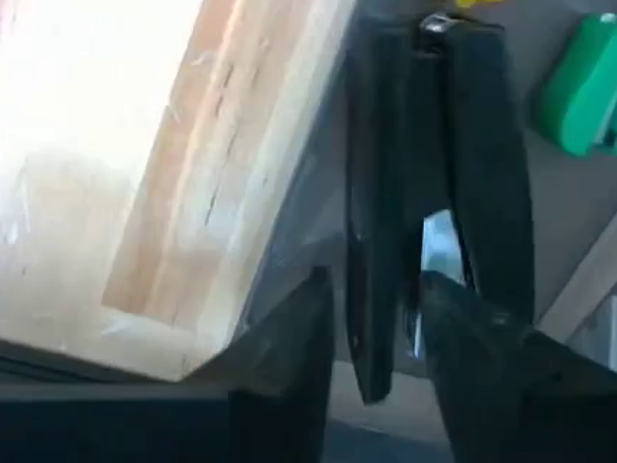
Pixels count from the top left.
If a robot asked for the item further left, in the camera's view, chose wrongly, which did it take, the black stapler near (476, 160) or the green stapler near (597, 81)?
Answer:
the green stapler
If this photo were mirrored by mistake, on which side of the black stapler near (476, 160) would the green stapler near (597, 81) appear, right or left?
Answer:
left
